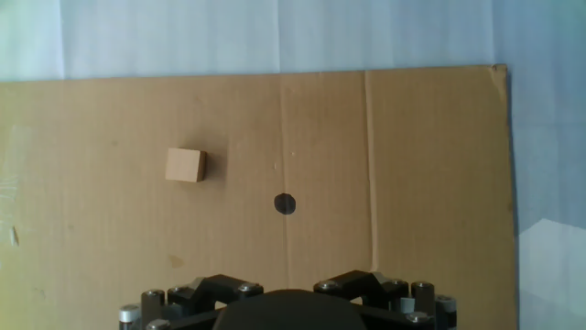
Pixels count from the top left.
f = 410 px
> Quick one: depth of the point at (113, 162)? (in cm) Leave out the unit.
41.2
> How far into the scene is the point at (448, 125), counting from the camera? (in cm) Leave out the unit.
41.8
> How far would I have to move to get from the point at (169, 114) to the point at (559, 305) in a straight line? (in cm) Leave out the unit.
43.8
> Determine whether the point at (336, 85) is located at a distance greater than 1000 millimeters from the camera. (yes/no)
no
